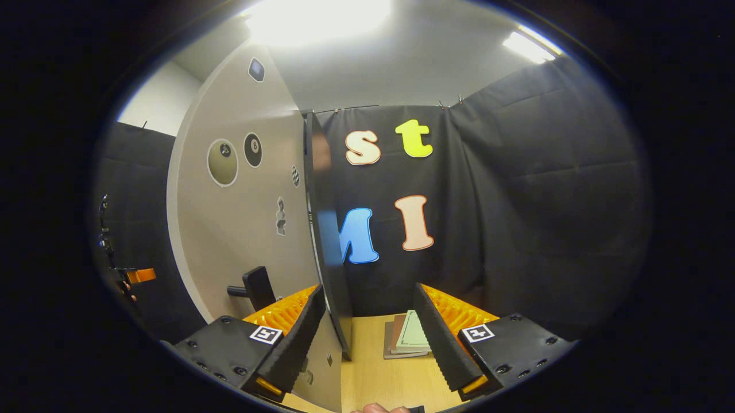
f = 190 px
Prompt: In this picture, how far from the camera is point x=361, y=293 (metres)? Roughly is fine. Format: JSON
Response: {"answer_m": 0.89}

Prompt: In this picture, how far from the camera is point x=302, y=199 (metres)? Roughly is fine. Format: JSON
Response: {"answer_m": 0.40}

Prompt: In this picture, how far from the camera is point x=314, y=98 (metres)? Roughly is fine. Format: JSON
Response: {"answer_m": 1.08}

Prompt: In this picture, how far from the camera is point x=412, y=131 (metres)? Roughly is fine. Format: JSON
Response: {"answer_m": 1.00}

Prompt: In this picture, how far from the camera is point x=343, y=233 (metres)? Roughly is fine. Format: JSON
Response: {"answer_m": 0.89}

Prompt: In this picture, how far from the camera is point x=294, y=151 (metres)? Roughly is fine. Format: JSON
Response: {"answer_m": 0.37}

